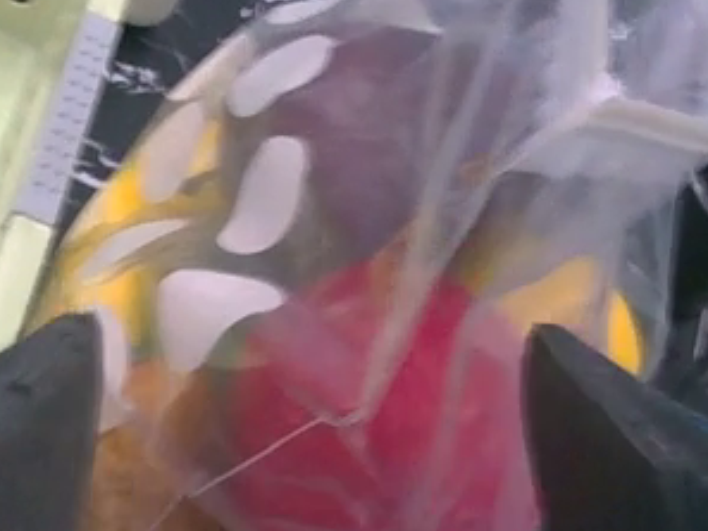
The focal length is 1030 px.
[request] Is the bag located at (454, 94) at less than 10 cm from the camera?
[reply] no
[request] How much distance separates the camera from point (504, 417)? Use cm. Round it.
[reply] 19 cm
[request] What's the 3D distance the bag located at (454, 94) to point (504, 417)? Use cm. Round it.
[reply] 6 cm
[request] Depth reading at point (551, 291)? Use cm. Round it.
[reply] 19 cm
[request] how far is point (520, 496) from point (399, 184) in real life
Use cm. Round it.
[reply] 6 cm
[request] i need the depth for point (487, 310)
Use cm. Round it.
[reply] 19 cm
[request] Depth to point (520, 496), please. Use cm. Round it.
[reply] 20 cm
